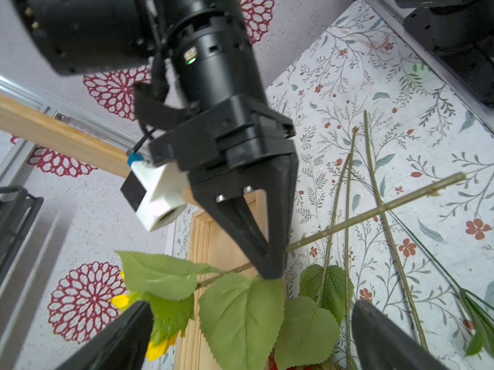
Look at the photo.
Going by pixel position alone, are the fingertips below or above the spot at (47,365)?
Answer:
above
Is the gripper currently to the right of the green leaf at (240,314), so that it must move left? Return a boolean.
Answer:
true
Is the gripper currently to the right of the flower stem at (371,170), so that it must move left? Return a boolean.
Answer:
false
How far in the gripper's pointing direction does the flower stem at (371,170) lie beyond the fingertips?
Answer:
~0.228 metres
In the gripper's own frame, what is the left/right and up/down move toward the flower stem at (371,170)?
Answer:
0.166 metres to the right, 0.028 metres down
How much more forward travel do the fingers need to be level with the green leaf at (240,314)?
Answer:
~0.038 metres
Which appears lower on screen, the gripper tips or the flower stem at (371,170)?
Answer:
the gripper tips
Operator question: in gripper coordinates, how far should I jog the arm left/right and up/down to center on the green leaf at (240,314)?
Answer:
0.012 metres to the left, 0.056 metres down
